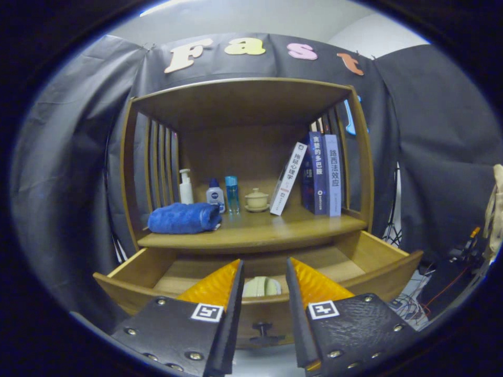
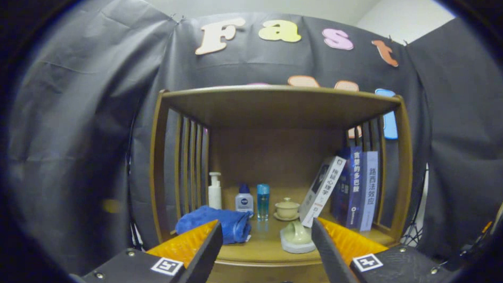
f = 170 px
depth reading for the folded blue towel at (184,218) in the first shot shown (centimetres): 36.4
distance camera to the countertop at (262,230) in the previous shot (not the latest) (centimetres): 36.9
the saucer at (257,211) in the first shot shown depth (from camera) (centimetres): 55.4
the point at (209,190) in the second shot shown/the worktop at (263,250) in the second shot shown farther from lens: point at (209,190) in the second shot shown
